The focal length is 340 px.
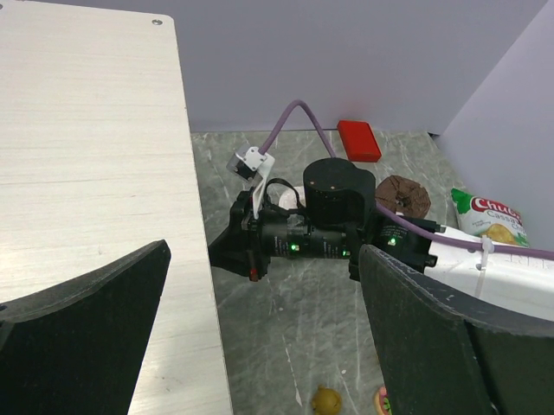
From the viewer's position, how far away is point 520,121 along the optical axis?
801 millimetres

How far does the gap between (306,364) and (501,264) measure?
0.351 m

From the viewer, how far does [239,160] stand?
0.364 meters

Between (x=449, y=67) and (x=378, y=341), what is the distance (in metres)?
0.905

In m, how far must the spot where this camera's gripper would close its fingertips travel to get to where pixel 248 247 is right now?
0.258

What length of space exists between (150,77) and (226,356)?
412 millimetres

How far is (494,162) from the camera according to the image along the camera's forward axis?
87.3cm

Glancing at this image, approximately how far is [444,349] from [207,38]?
2.279ft

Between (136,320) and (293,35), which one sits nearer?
(136,320)

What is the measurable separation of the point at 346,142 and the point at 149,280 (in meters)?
0.807

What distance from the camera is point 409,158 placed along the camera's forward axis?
92.1 cm

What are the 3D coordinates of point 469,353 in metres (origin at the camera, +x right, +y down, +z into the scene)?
(0.036, 0.027, 0.063)

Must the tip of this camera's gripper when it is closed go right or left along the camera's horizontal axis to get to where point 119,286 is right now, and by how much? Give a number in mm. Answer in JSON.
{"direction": "left", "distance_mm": 43}

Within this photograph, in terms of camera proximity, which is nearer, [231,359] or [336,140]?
[231,359]

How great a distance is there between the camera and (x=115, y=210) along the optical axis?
0.245 m

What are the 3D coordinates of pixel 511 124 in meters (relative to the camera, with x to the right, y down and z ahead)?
(0.579, -0.211, 0.824)

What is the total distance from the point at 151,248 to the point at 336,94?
787 mm

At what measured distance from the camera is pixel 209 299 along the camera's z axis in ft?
0.722

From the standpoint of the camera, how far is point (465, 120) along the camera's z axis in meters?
0.946

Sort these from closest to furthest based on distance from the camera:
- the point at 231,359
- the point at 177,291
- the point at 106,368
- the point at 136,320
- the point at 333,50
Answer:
the point at 106,368
the point at 136,320
the point at 177,291
the point at 231,359
the point at 333,50

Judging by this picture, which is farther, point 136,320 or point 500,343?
point 136,320

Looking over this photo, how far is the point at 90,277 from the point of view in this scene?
0.333 ft

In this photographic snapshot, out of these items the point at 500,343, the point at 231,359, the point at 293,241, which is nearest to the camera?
the point at 500,343

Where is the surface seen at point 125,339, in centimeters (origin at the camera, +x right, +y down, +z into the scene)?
(-4.9, 4.2, 10.9)

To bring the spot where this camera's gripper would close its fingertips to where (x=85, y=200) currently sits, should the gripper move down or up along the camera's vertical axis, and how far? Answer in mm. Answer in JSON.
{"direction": "up", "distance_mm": 25}

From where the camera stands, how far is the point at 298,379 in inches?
20.88

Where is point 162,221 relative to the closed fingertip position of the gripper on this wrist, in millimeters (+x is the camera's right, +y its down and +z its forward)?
(-77, -9, 99)
